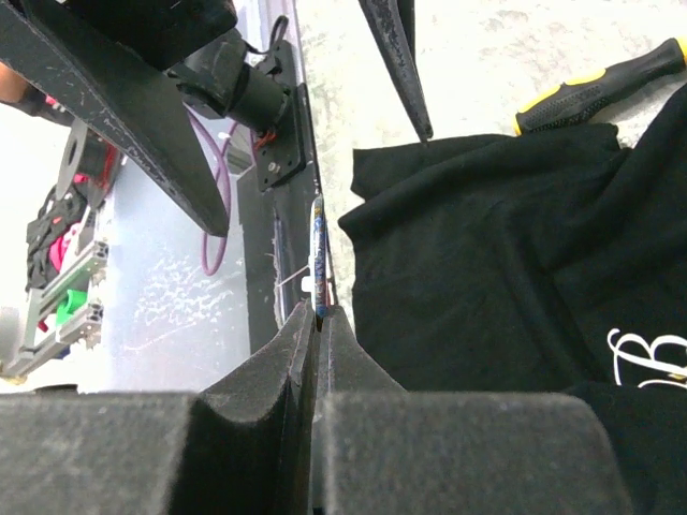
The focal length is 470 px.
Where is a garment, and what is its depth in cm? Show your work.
Location: (550, 238)
Endpoints: (556, 130), (612, 363)
Apparent span = sqrt((612 - 556)**2 + (363 - 130)**2) = 240 px
Real span ~ 14.6 cm
Distance from the camera = focal length * real span / apparent span = 470 * 14.6 / 240 = 28.6 cm
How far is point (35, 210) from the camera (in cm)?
139.6
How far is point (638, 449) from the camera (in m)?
0.19
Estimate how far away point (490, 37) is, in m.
0.38
